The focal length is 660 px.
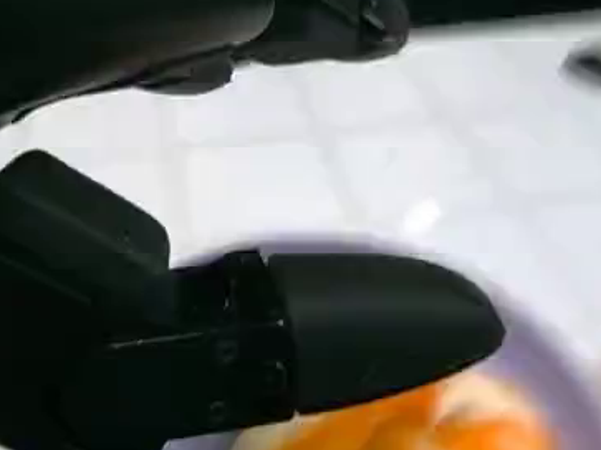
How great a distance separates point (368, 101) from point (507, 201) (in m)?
0.130

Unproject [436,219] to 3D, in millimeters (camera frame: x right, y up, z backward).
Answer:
(74, 3, -357)

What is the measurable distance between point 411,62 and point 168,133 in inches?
7.95

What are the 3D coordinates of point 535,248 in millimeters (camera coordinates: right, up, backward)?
(122, -12, -342)

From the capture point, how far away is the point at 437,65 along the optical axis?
49.7 centimetres

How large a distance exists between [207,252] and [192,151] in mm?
93

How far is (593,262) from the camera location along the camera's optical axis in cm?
33.5

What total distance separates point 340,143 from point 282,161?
42 mm

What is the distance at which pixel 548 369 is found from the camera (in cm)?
26.5

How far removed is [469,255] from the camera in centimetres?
33.5

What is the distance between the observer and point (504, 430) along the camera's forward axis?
210 mm

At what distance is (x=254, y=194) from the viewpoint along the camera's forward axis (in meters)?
0.369

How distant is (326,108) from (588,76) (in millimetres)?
208

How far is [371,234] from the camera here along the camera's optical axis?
0.346 meters

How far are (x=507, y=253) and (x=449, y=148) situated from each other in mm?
98

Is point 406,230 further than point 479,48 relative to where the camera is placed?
No

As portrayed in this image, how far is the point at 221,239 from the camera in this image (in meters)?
0.339

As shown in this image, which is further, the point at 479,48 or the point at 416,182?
the point at 479,48

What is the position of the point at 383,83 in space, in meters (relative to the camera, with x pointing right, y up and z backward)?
(0.060, 0.104, -0.473)

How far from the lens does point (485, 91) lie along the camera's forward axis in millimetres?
469

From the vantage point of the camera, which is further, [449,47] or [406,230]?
[449,47]
